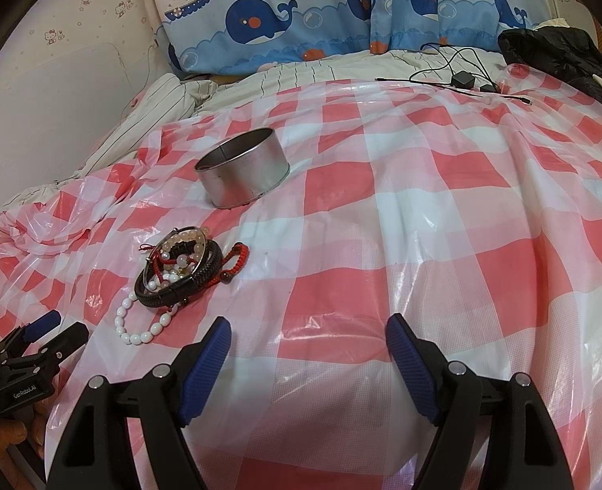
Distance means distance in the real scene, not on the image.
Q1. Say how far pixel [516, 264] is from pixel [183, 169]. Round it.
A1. approximately 15 in

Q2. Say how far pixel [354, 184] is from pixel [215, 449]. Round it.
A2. approximately 8 in

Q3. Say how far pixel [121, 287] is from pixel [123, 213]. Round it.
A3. approximately 5 in

